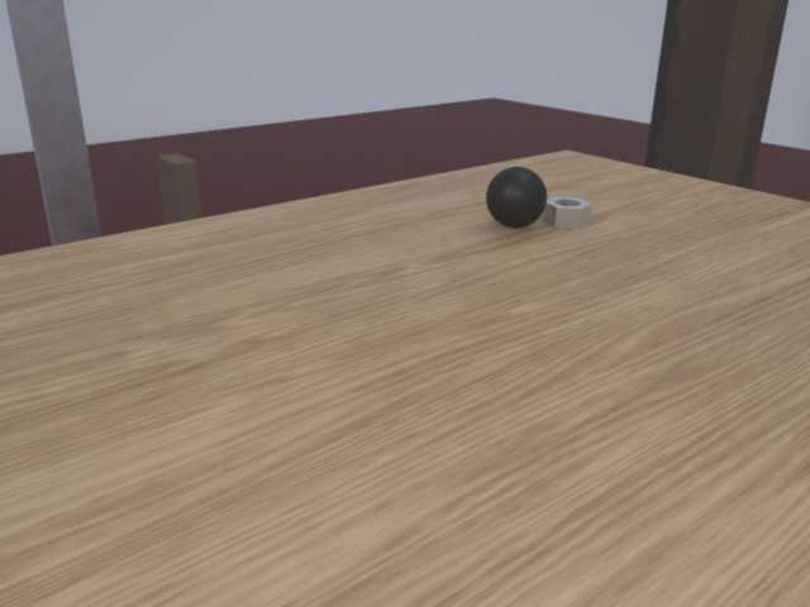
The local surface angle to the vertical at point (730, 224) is 90°.
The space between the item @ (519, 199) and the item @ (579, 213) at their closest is 0.6 cm.
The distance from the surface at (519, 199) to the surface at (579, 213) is 6.5 cm.
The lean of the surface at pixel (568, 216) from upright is 0°.
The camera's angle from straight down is 67°.
